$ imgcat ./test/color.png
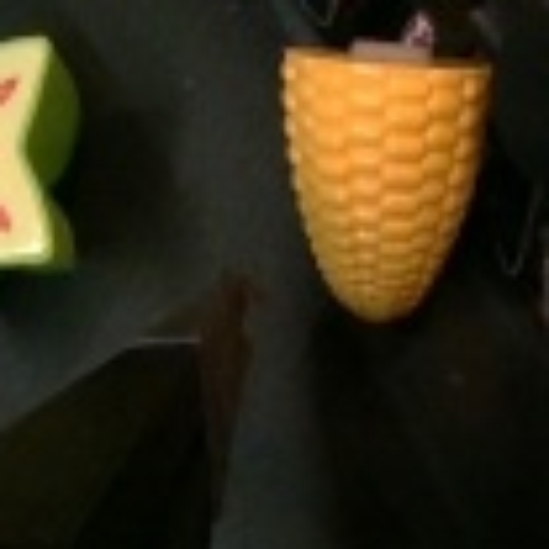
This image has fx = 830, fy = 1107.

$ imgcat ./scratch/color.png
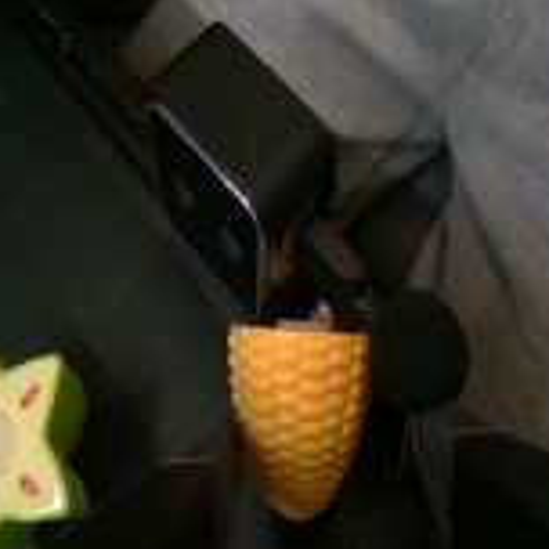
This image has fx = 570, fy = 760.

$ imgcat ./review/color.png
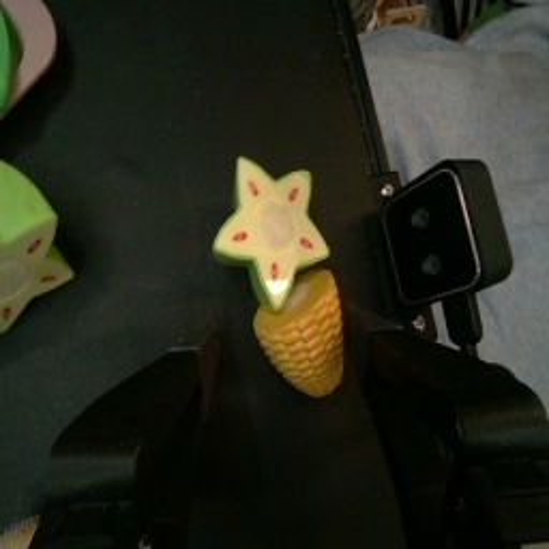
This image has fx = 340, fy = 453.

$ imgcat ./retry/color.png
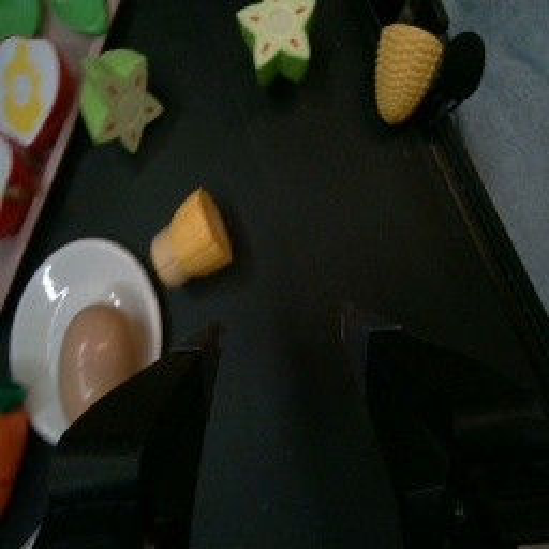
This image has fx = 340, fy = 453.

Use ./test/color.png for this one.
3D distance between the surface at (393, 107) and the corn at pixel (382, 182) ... 10 millimeters
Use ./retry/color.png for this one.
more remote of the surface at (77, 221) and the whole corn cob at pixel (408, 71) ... the surface at (77, 221)
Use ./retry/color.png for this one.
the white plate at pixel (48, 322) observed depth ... 233 millimeters
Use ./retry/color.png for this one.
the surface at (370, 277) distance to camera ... 223 millimeters
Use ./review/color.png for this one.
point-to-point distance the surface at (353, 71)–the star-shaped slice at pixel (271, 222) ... 107 millimeters
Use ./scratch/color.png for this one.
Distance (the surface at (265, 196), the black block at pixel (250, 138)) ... 13 millimeters
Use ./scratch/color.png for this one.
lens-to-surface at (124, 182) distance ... 203 millimeters
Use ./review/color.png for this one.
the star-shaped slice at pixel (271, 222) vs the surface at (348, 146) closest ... the star-shaped slice at pixel (271, 222)
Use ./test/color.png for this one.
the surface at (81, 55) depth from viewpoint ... 194 millimeters
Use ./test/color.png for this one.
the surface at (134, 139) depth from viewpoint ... 190 millimeters
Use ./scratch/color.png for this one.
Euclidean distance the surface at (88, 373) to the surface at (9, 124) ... 80 millimeters
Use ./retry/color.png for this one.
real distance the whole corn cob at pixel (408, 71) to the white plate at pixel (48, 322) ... 268 millimeters
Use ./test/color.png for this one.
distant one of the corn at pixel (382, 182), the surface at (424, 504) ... the surface at (424, 504)
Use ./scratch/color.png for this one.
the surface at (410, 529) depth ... 161 millimeters
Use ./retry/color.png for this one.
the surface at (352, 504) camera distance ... 212 millimeters
